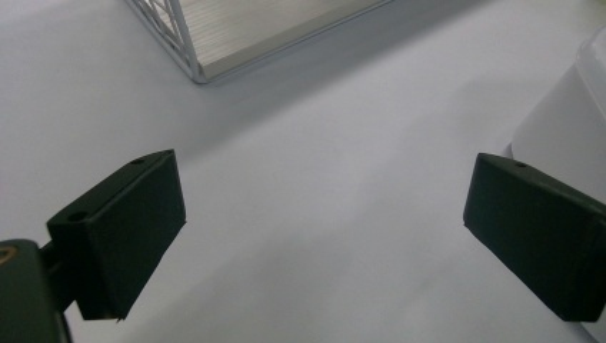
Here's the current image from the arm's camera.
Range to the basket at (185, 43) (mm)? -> Roughly 167 millimeters.
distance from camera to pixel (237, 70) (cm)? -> Around 19.7 centimeters.
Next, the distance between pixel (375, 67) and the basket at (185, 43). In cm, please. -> Around 11.7 centimeters.
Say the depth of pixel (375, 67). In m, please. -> The depth is 0.203 meters.
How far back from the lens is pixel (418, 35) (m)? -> Its depth is about 0.224 meters.
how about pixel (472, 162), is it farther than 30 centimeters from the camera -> no
